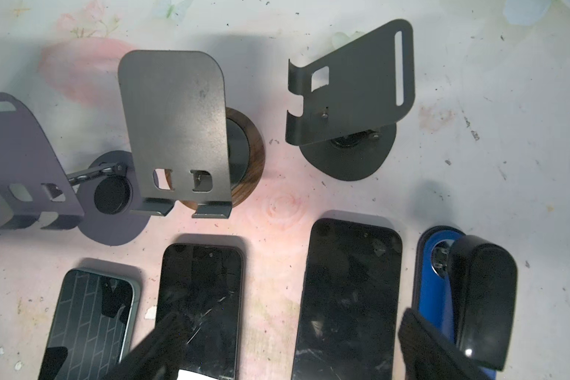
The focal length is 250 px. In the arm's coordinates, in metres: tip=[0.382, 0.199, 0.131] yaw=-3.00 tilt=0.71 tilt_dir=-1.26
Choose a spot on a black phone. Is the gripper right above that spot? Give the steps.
Black phone: pixel (201, 271)
Where the gripper would land: (304, 281)
Gap right in the image ≈ -0.086 m
Gap up in the image ≈ 0.007 m
Image right, in the arm's axes = (cos(yaw), sin(yaw)) = (cos(-3.00), sin(-3.00)) = (-0.990, -0.141)
Image up, in the arm's axes = (-sin(yaw), cos(yaw)) = (0.141, -0.990)
Move = gap right × image right + gap up × image up = -0.086 × (-0.990, -0.141) + 0.007 × (0.141, -0.990) = (0.086, 0.005) m
Goal = tip + move = (0.382, 0.199) + (0.086, 0.005) = (0.468, 0.204) m
Distance to move = √(0.086² + 0.005²) = 0.086 m
Lined up (within 0.02 m)? 0.086 ≥ 0.02, so no
